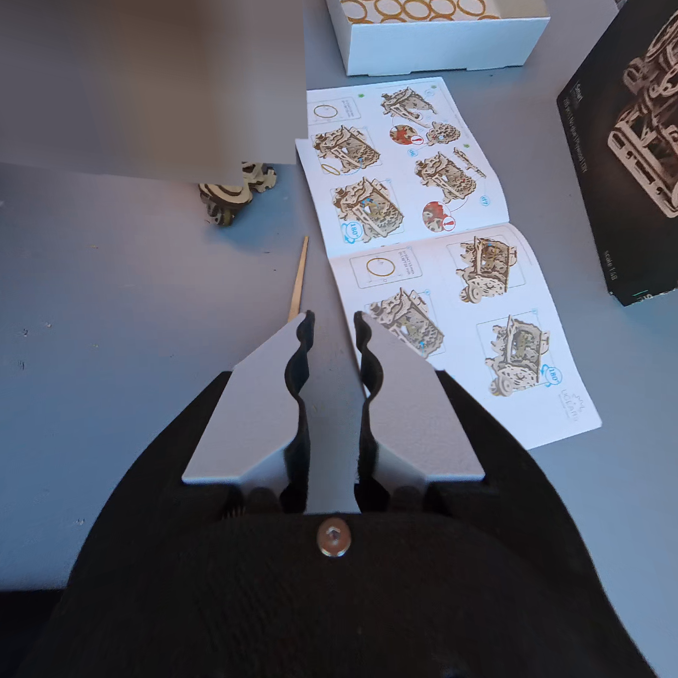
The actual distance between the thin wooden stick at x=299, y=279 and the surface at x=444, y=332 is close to 10.2 centimetres.
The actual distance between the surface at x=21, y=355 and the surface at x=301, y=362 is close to 18.2 centimetres.
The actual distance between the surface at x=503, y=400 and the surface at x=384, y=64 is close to 28.3 centimetres.
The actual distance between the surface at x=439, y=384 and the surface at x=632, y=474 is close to 18.4 centimetres.
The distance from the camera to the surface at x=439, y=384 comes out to 8.9 centimetres.
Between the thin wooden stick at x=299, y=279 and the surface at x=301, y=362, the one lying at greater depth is the thin wooden stick at x=299, y=279.
